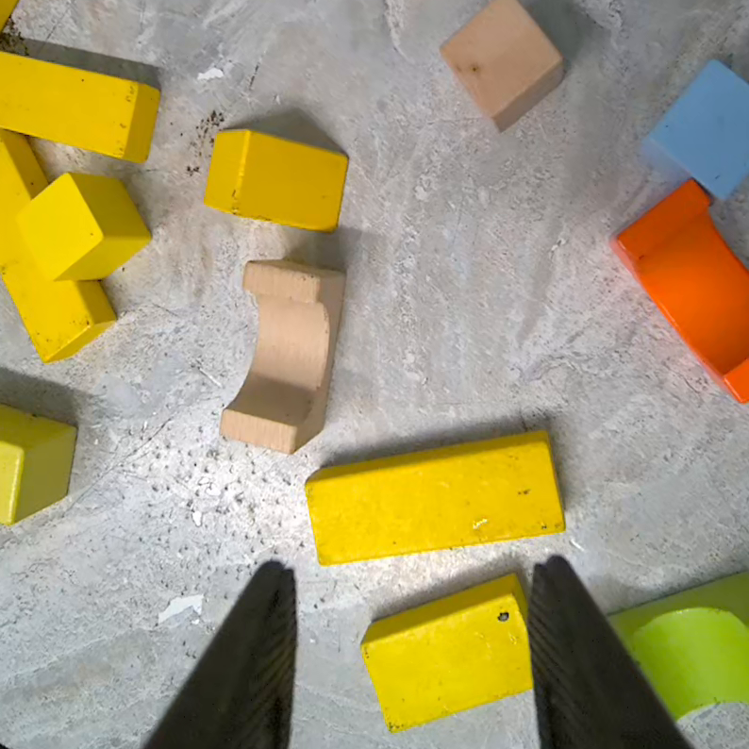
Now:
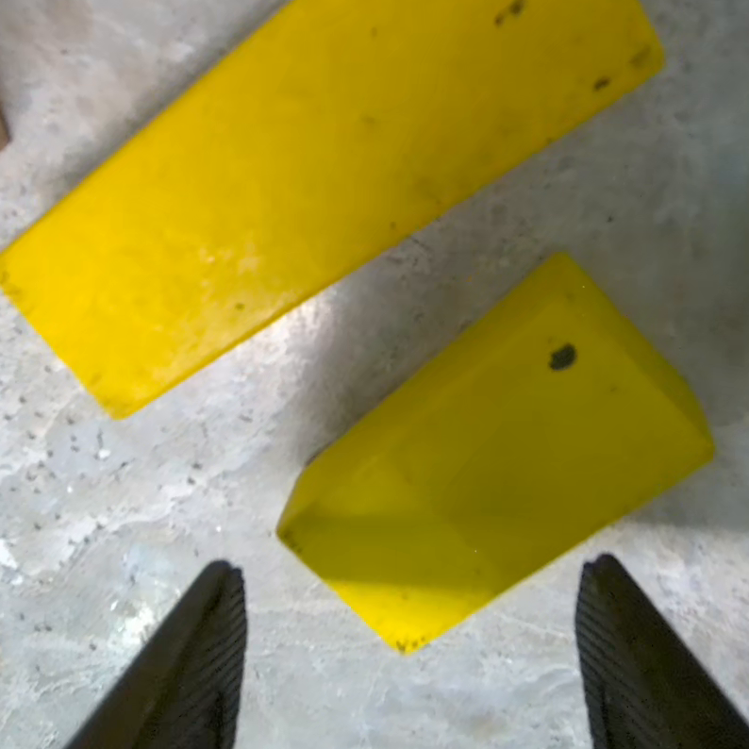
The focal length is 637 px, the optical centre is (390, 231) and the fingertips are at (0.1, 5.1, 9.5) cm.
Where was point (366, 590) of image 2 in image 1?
[388, 689]
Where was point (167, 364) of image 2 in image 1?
[354, 551]
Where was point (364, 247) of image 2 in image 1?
[450, 543]
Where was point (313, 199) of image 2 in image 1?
[438, 519]
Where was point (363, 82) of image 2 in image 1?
[470, 489]
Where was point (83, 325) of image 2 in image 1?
[330, 522]
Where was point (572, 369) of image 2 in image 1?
[506, 623]
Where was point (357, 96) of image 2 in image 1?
[466, 492]
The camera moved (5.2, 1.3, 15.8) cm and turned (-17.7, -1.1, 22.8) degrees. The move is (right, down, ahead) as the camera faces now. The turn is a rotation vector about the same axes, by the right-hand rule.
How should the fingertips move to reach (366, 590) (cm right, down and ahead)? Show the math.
In image 1: (388, 689)
Lens distortion: small, but non-square pixels can throw off triangulation
Depth by eye ~ 10.0 cm
Right of the camera ~ -0.4 cm
Down from the camera ~ 5.2 cm
Offset = (right, down, depth) - fingertips = (-0.4, 5.2, 10.0) - (0.1, 5.1, 9.5) = (-0.5, 0.1, 0.5) cm
Would the fingertips close on that exact spot? yes
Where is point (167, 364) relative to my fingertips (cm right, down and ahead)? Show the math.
In image 1: (354, 551)
Lens distortion: small
Without the rotation = (354, 551) rotated by (17.7, 1.1, -22.8) degrees = (447, 324)
Shift in x = 447 - 167 = 280 px
Pixels from centre = 447 - 390 = 57 px
Depth = (focal length * move right - pixels from centre * move ahead) / shift = (637 * 5.2 - 57 * 15.8) / 280 = (3312.4 - 900.6) / 280 = 2411.8 / 280 = 8.6 cm
Right of the camera = (x - centre x) * depth / focal length = (167 - 390) * 8.6 / 637 = -3.0 cm
Down from the camera = (y - centre y) * depth / focal length = (364 - 231) * 8.6 / 637 = 1.8 cm
Offset = (right, down, depth) - fingertips = (-3.0, 1.8, 8.6) - (0.1, 5.1, 9.5) = (-3.1, -3.3, -0.9) cm
Would the fingertips close on that exact spot? no
